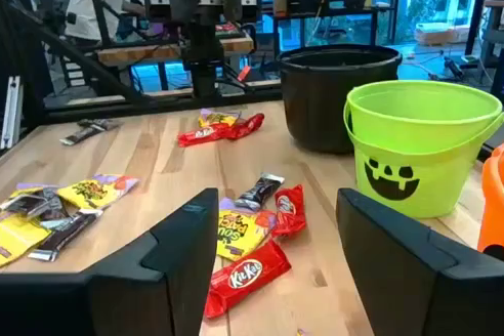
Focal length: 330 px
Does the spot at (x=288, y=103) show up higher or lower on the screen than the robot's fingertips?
Higher.
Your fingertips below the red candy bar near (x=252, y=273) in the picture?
No.
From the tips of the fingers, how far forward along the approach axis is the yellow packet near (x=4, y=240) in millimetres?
Approx. 196 millimeters.
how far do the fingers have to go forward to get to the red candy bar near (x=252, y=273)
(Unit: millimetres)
Approx. 134 millimeters.
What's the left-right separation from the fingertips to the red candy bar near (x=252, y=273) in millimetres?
13 millimeters to the left.
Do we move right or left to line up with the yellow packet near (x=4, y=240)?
Left.
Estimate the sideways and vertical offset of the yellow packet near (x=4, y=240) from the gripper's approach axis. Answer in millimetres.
275 millimeters to the left / 155 millimeters down.
